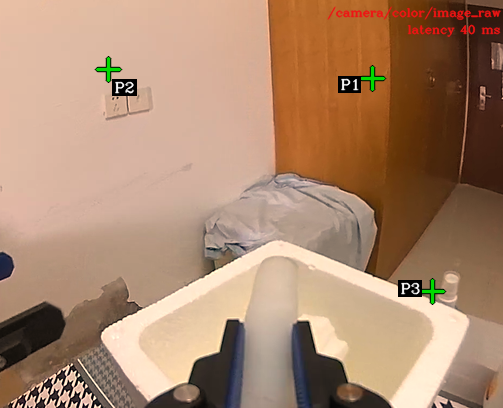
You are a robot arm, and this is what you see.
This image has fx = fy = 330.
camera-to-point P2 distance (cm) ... 95.4
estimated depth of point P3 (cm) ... 155.3
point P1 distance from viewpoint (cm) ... 119.3
